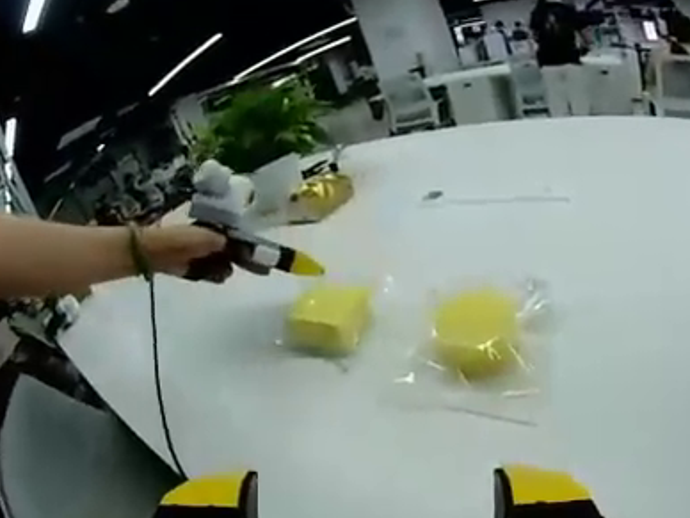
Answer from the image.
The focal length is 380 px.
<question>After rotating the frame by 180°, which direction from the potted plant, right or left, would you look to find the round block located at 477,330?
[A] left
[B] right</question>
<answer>[A] left</answer>
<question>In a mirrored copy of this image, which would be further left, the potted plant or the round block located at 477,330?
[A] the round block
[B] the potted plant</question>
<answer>[A] the round block</answer>
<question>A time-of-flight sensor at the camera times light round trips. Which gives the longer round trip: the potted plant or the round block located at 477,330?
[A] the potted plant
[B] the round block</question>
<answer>[A] the potted plant</answer>
